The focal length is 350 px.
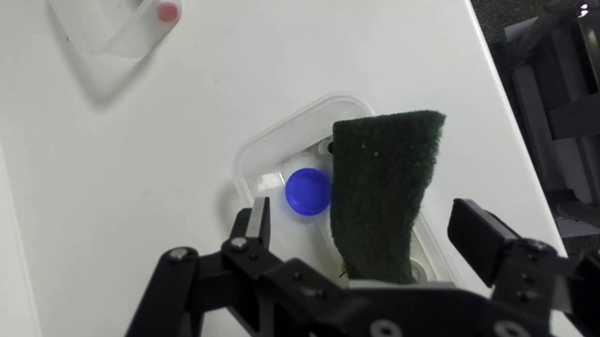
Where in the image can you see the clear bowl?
(288, 139)

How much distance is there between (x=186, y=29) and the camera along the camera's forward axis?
1.193 feet

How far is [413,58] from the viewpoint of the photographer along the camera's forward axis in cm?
27.8

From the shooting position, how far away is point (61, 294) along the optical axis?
44.4cm

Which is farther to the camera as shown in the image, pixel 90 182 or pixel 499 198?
pixel 90 182

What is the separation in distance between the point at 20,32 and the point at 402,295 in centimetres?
58.4

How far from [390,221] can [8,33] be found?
568 mm

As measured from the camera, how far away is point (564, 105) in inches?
36.51

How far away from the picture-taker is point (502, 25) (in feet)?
3.50

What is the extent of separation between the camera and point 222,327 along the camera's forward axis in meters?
0.35

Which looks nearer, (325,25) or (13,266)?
(325,25)

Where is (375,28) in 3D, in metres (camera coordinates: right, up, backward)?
(0.061, 0.114, -0.289)

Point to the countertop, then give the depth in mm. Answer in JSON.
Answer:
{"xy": [134, 188], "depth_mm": 395}

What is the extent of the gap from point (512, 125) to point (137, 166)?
0.36 m

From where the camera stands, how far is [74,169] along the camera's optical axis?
43.2 cm

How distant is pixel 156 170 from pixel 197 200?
6.1 cm

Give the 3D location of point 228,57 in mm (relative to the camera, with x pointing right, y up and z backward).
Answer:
(-70, 109, -345)

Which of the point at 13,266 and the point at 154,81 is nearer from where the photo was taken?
the point at 154,81

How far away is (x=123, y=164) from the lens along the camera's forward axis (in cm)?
40.1
